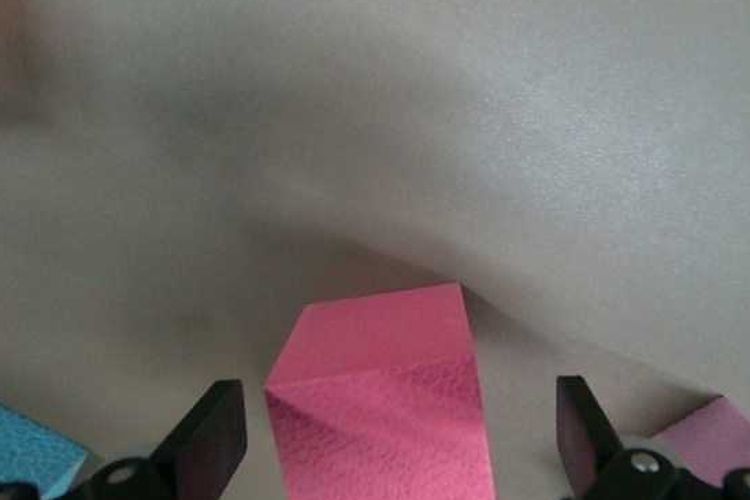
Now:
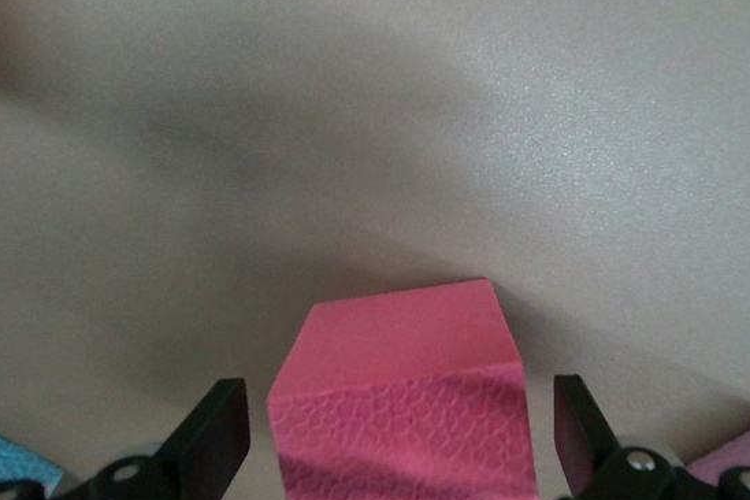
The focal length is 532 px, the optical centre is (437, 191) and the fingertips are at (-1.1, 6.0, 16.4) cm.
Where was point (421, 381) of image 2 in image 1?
[392, 372]
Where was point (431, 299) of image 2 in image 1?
[408, 299]
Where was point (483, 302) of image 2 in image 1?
[451, 303]
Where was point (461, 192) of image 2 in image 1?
[448, 189]
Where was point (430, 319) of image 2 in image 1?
[404, 318]
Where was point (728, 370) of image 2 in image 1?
[671, 361]
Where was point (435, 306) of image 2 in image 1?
[410, 306]
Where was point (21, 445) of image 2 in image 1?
[49, 427]
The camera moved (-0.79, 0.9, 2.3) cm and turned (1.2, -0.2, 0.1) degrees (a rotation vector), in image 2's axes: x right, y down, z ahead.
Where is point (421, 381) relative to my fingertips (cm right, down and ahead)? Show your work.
In image 1: (392, 372)
Lens distortion: small
With the camera's turn undone = (392, 372) rotated by (-1.2, 0.2, -0.1) degrees = (394, 385)
Disparity in x = 394 − 421 = -27 px
Pixels from centre = 394 − 437 = -43 px
Depth = (focal length × move right − pixels from centre × move ahead) / disparity = (532 × (-0.79) − (-43) × 2.3) / (-27) = (-420.28 − (-98.9)) / (-27) = -321.38 / (-27) = 11.9 cm
Right of the camera = (x − centre x) × depth / focal length = (421 − 437) × 11.9 / 532 = -0.4 cm
Down from the camera = (y − centre y) × depth / focal length = (381 − 191) × 11.9 / 532 = 4.2 cm
From the fingertips = (right, down, depth) − fingertips = (-0.4, 4.2, 11.9) − (-1.1, 6.0, 16.4) = (0.7, -1.8, -4.5) cm
Between the fingers? no
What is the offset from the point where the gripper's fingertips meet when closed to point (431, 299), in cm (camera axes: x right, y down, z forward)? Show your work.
In image 1: (408, 299)
Lens distortion: small
With the camera's turn undone = (408, 299) rotated by (-1.2, 0.2, -0.1) degrees = (410, 311)
Disparity in x = 410 − 431 = -21 px
Pixels from centre = 410 − 437 = -27 px
Depth = (focal length × move right − pixels from centre × move ahead) / disparity = (532 × (-0.79) − (-27) × 2.3) / (-21) = (-420.28 − (-62.1)) / (-21) = -358.18 / (-21) = 17.1 cm
Right of the camera = (x − centre x) × depth / focal length = (431 − 437) × 17.1 / 532 = -0.2 cm
Down from the camera = (y − centre y) × depth / focal length = (299 − 191) × 17.1 / 532 = 3.5 cm
From the fingertips = (right, down, depth) − fingertips = (-0.2, 3.5, 17.1) − (-1.1, 6.0, 16.4) = (0.9, -2.5, 0.7) cm
Between the fingers? no
